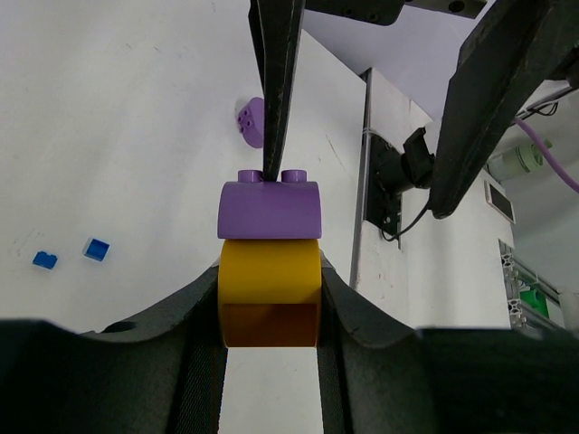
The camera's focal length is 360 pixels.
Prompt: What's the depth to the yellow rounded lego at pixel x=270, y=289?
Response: approximately 0.106m

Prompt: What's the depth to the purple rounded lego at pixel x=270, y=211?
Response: approximately 0.111m

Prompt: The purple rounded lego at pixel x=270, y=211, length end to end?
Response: approximately 0.032m

